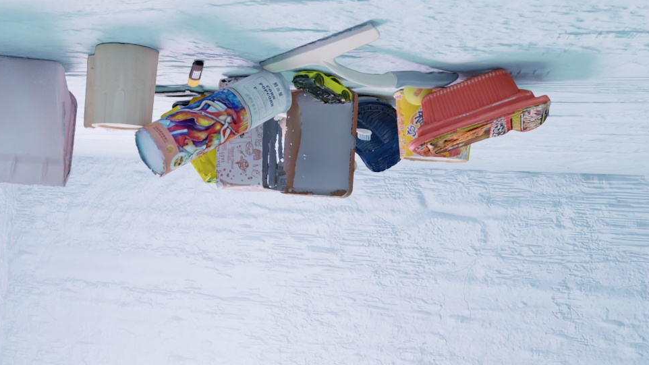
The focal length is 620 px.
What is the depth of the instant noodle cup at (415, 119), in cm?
101.1
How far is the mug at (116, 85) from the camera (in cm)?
82.9
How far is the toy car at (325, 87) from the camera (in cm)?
91.2
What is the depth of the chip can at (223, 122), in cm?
82.7
